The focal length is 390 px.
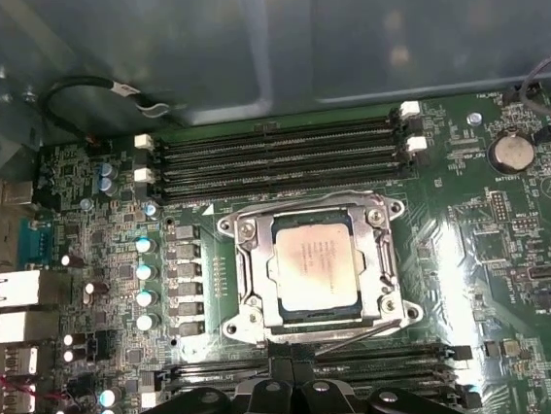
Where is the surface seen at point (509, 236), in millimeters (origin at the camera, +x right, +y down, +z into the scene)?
(125, 16, 207)

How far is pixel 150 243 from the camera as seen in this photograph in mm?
211

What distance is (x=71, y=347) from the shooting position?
19.9 centimetres

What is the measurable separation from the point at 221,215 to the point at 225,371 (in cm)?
8.4

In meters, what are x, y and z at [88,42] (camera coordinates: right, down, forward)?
(-0.080, -0.071, 0.164)

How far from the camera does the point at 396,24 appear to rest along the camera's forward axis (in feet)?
0.554

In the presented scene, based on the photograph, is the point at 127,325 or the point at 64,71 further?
the point at 127,325

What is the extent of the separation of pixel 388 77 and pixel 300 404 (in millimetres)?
167

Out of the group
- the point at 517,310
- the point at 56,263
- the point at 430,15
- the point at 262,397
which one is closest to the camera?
the point at 262,397

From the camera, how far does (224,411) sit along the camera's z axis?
0.337 feet

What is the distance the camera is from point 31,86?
7.14 inches

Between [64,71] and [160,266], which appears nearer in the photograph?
[64,71]

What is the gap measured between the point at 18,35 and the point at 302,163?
0.145 m

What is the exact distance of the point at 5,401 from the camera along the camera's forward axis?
0.188 metres

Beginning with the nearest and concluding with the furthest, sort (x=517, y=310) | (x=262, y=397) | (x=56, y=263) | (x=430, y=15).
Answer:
(x=262, y=397), (x=430, y=15), (x=517, y=310), (x=56, y=263)

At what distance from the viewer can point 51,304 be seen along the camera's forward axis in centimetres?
20.5

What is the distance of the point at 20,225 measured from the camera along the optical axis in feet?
0.701

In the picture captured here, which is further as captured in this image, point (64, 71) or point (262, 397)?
point (64, 71)

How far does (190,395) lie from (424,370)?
132 mm

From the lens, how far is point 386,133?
0.723ft

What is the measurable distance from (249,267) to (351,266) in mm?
54

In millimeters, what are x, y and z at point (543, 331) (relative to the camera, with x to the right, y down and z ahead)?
(135, 63, 194)

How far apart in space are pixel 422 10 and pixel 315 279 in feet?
0.432
